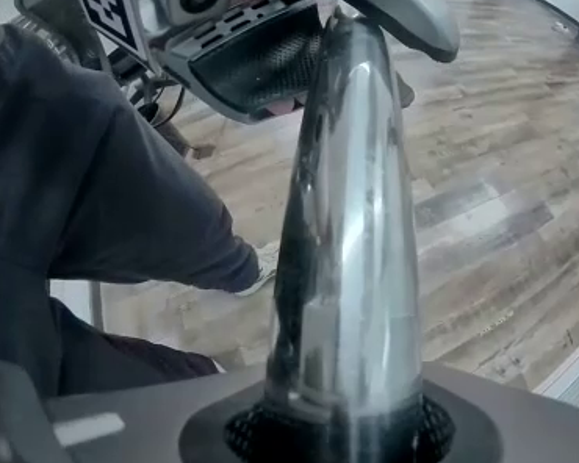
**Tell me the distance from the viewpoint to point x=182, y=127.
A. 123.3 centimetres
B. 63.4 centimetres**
A

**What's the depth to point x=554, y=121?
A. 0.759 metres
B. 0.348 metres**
A

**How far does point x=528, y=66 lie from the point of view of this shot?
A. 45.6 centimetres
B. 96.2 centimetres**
B

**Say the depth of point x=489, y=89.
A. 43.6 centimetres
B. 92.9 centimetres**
B

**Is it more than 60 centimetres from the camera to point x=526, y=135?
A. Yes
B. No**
A

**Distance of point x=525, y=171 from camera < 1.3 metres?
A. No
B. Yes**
B

